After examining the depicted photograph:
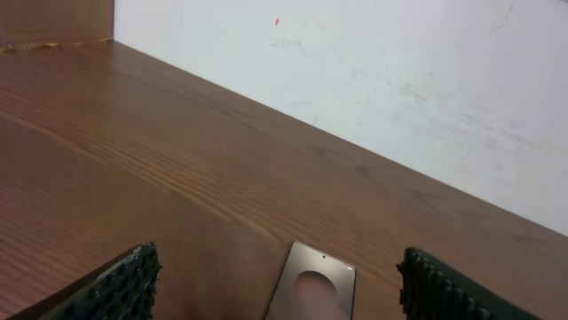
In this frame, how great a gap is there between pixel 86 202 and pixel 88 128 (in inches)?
5.28

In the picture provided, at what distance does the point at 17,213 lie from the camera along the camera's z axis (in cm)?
24.5

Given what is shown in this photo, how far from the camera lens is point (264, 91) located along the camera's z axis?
0.61m

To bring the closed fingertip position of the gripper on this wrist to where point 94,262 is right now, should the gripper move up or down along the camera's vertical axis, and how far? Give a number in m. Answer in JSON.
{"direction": "down", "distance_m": 0.050}

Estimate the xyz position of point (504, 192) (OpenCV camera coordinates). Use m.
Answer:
(0.455, 0.067, 0.596)

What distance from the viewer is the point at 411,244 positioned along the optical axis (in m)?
0.40

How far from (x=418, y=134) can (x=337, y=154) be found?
0.577ft

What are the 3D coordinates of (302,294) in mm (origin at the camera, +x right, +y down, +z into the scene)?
(15, 130, 278)

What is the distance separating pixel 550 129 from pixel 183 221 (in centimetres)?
64.5

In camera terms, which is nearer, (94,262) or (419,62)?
(94,262)

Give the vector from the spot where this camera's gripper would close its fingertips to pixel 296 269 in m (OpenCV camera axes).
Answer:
(0.012, 0.080, 0.203)

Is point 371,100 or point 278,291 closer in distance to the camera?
point 278,291

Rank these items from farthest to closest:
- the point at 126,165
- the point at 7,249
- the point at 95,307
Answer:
the point at 126,165 > the point at 7,249 > the point at 95,307

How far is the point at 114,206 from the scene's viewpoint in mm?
285

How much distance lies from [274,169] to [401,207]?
0.715 feet

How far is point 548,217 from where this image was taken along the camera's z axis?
60.2 centimetres

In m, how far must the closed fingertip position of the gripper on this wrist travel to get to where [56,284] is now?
0.21

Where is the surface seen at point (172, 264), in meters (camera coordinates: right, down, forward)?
(-0.102, 0.093, 0.257)

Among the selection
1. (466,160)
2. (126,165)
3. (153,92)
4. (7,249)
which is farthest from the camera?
(466,160)

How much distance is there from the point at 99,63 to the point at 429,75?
59.9cm

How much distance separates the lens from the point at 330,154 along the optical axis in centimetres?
53.7

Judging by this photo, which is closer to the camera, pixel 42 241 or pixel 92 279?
pixel 92 279

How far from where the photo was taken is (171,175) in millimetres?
350

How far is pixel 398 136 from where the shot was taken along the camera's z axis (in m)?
0.59

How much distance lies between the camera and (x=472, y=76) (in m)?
0.51

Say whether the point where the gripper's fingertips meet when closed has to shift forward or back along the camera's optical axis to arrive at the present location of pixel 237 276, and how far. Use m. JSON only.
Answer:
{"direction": "forward", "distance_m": 0.174}

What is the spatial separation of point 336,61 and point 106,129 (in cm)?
40.2
